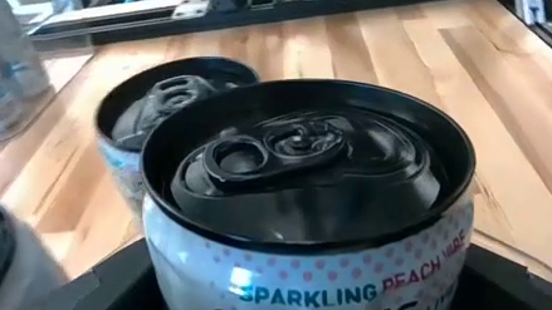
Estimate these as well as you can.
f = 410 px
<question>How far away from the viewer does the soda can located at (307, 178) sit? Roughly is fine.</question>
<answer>I'd estimate 7 centimetres.</answer>
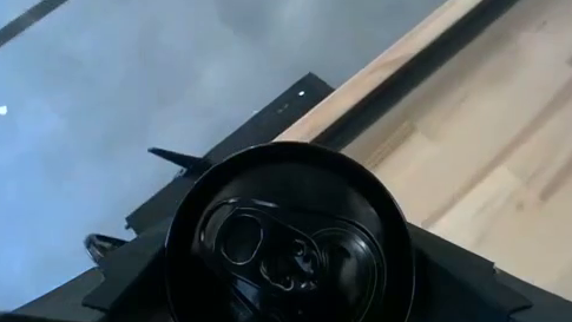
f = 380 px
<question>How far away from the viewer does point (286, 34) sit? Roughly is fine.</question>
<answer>I'd estimate 139 centimetres.</answer>
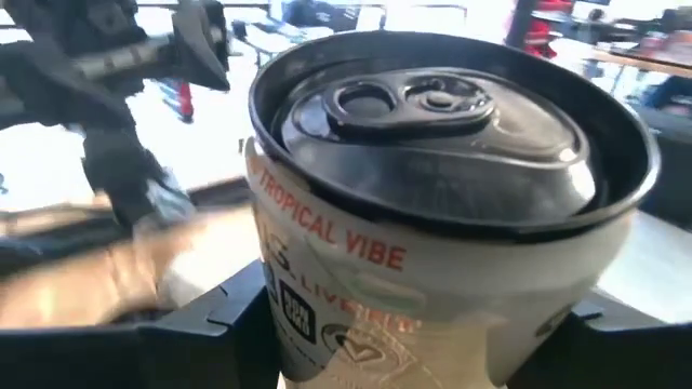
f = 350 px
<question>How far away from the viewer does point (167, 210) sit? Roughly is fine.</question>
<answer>I'd estimate 57 centimetres.</answer>
